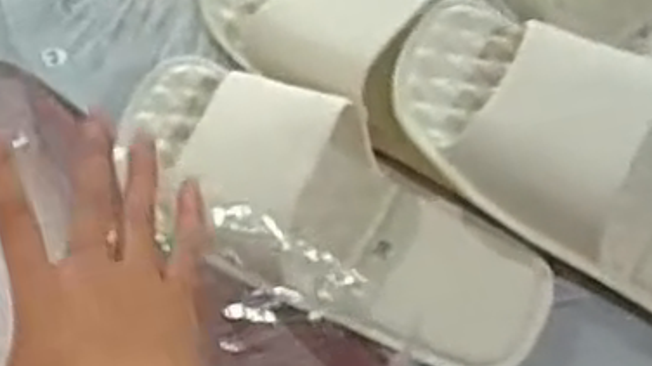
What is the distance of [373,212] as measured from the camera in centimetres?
61.8

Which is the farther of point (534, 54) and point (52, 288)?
point (534, 54)

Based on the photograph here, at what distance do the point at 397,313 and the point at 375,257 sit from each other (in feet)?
0.10

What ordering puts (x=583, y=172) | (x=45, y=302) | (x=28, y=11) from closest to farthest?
(x=45, y=302), (x=583, y=172), (x=28, y=11)

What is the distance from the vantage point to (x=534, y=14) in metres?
0.64

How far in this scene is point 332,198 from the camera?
0.62 m

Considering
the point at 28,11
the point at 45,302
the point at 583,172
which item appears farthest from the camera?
the point at 28,11

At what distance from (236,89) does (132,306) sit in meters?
0.15

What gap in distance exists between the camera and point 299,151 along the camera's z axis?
0.59 meters

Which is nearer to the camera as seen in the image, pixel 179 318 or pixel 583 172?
pixel 179 318

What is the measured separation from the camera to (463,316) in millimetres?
593

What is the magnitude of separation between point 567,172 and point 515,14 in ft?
0.31

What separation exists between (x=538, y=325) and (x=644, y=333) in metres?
0.05

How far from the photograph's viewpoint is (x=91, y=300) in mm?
491

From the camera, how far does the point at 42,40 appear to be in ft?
2.19

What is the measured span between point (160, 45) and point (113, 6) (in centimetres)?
3.8

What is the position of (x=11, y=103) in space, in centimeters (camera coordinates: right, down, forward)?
(-13.4, -3.4, 51.1)

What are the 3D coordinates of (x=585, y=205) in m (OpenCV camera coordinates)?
(0.121, 0.010, 0.589)

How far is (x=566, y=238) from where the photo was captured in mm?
591

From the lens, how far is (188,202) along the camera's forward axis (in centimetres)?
54.5

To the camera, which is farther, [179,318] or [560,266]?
[560,266]

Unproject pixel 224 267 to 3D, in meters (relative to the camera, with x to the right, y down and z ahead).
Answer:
(-0.045, 0.037, 0.539)
